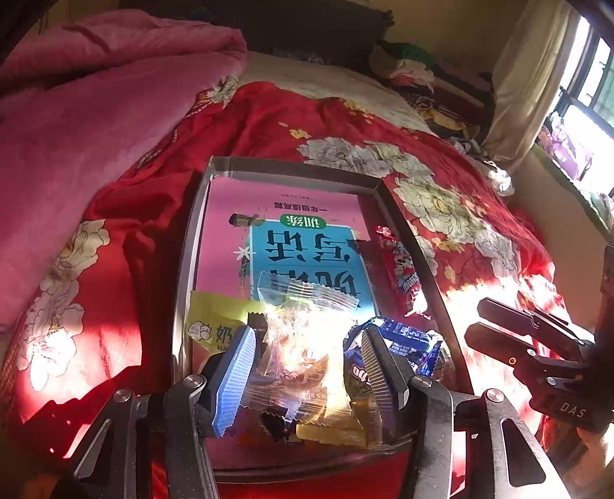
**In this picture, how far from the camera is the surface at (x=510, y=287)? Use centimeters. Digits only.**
30.0

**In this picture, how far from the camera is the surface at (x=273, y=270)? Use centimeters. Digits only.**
22.2

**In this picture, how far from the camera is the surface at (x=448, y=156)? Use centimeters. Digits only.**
59.7

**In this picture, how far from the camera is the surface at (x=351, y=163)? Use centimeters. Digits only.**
38.7

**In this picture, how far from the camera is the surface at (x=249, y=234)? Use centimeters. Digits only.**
24.2

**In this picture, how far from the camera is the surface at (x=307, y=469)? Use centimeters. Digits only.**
11.2

